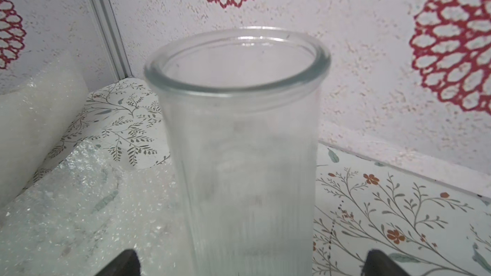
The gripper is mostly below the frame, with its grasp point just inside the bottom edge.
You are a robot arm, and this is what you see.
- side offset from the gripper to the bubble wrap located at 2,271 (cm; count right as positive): -24.8
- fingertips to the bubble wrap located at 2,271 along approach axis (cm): 8.4
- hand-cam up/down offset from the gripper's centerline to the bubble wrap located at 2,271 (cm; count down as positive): 13.1
